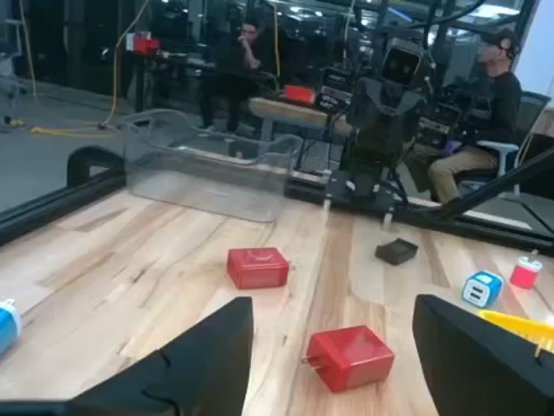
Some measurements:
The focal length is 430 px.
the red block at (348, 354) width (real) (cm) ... 6.5
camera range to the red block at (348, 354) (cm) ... 34.1
